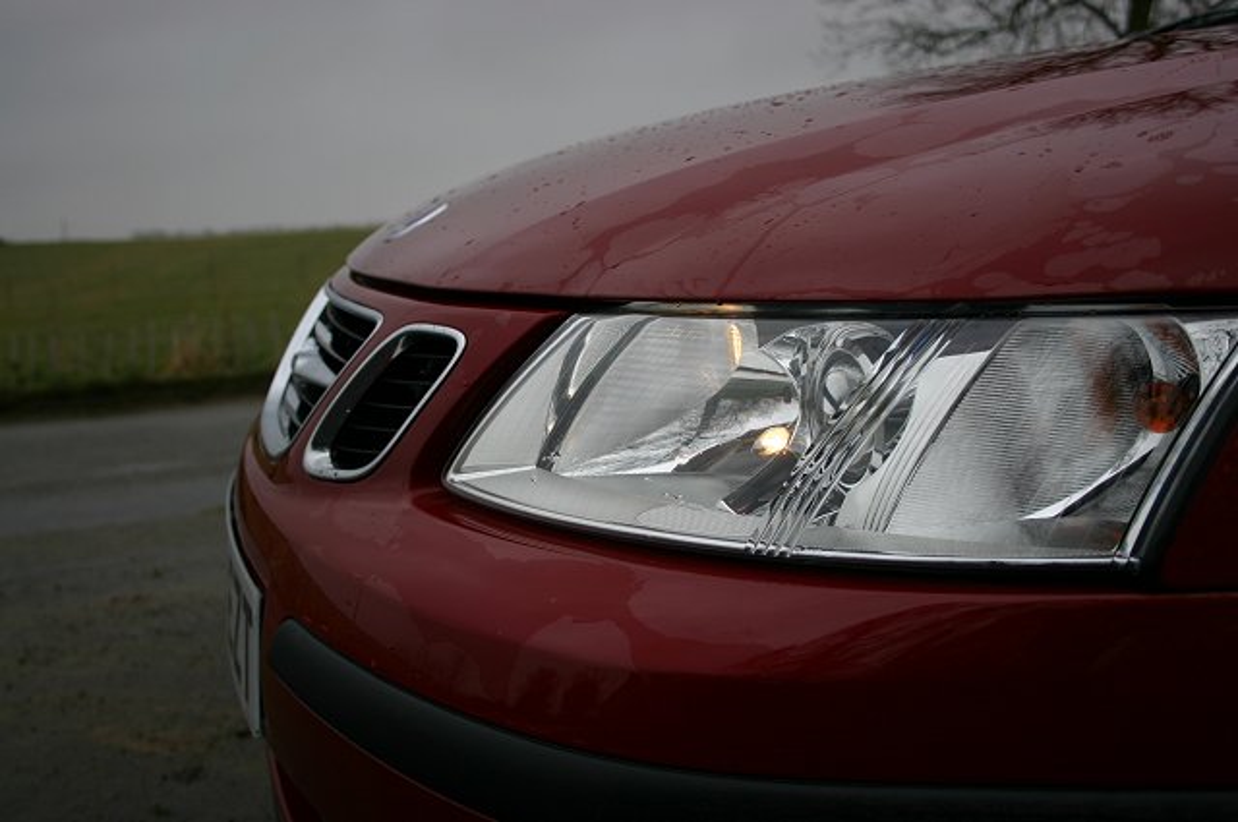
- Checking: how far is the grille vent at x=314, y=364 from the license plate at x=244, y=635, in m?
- Roughly 0.26 m
